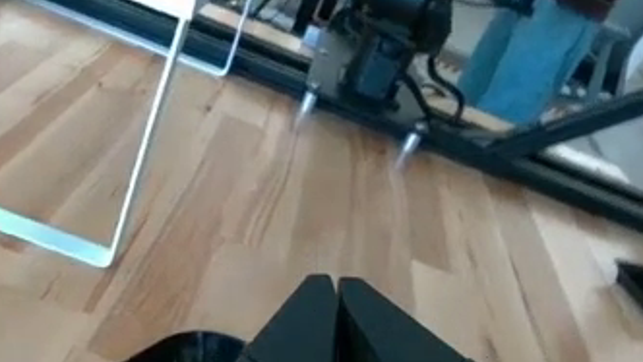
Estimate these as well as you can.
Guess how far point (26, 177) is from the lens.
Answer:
36.3 centimetres
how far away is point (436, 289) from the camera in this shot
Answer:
43.0 centimetres
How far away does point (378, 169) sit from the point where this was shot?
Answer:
55.6 centimetres
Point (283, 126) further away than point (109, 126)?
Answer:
yes
